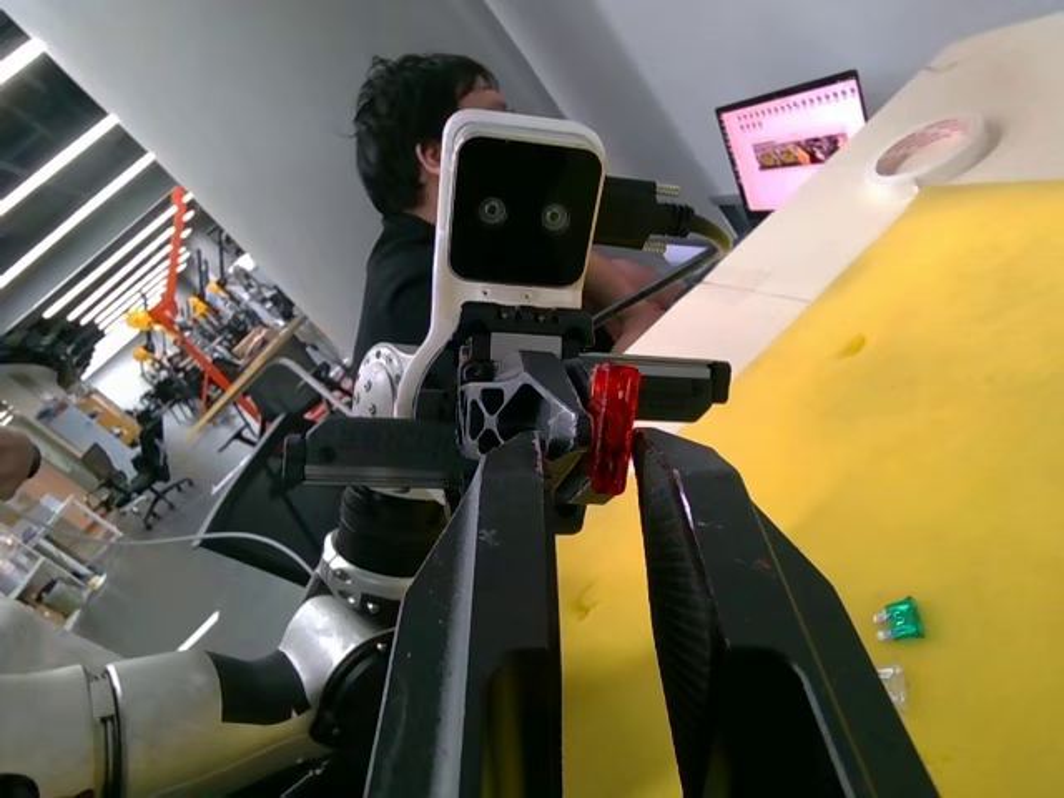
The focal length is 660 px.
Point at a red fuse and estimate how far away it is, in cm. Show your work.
Pixel: (615, 383)
Edge pixels: (608, 495), (616, 365)
Apparent size = sqrt((616 - 608)^2 + (495 - 365)^2) = 130 px
Physical size: about 2.0 cm
Depth = focal length * physical size / apparent size = 660 * 2.0 / 130 = 10.2 cm
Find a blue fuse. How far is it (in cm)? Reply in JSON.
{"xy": [900, 619], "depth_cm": 28.3}
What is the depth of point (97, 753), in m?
0.257
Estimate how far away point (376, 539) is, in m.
0.305
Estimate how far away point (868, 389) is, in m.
0.411
